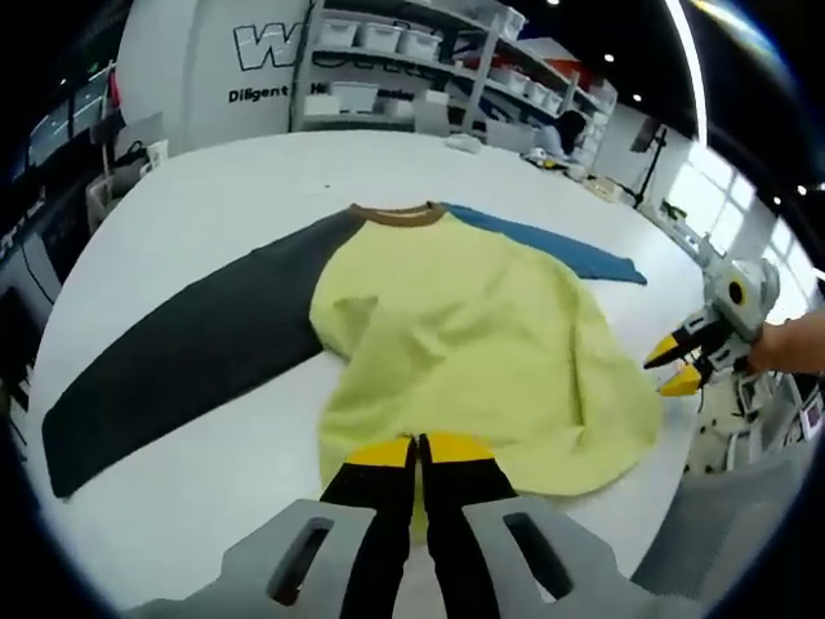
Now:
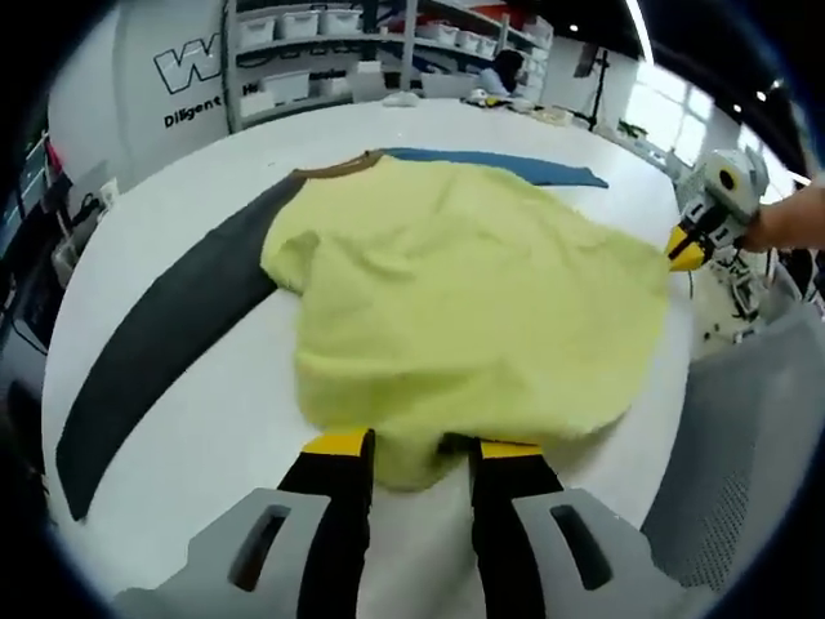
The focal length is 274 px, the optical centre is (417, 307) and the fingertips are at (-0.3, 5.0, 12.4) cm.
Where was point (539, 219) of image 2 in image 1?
[575, 323]
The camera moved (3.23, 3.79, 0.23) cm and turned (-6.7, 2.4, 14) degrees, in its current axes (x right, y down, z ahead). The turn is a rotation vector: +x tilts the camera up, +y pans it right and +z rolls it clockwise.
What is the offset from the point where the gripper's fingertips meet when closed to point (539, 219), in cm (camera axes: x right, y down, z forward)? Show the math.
Same point in image 1: (575, 323)
Lens distortion: too large to triangulate
Depth ~ 24.6 cm
Right of the camera ~ 12.3 cm
Down from the camera ~ -8.9 cm
From the fingertips = (right, down, depth) - fingertips = (12.3, -8.9, 24.6) - (-0.3, 5.0, 12.4) = (12.6, -13.9, 12.2) cm
Is that point where the fingertips would close? no
